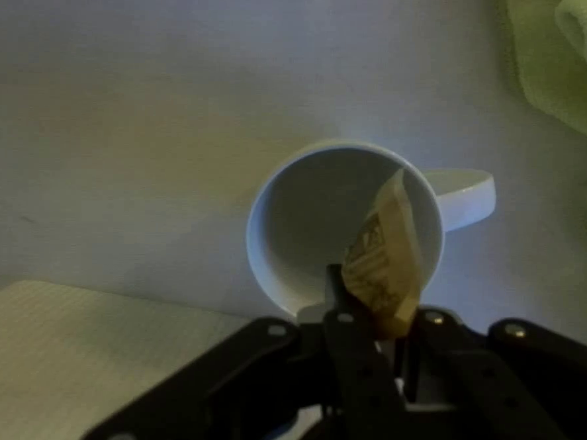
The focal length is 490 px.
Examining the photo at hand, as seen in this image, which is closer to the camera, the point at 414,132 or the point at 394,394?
the point at 394,394

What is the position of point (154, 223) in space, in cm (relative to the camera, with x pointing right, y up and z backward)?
(-9.2, -0.3, -31.7)

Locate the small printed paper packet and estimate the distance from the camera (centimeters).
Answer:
(384, 253), 14.1 centimeters

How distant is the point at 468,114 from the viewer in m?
0.286

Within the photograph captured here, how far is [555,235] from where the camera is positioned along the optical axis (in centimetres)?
30.3

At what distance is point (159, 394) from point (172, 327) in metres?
0.214

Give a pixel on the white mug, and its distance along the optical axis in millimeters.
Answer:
[305, 207], 288 millimeters

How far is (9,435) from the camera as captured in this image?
0.611ft

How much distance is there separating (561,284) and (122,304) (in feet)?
0.928

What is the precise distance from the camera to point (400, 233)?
0.139 metres

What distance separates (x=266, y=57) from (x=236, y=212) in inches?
3.77

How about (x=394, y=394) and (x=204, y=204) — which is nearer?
(x=394, y=394)

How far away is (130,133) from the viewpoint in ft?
0.991

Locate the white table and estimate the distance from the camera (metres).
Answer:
[47, 122], 0.303 metres

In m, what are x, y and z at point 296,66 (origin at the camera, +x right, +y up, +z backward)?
(0.001, 0.090, -0.285)

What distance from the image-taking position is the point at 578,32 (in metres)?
0.243

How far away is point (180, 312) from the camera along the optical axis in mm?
322

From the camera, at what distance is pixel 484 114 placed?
0.286 metres

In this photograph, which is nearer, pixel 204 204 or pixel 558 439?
pixel 558 439

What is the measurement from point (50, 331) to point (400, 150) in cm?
22.9
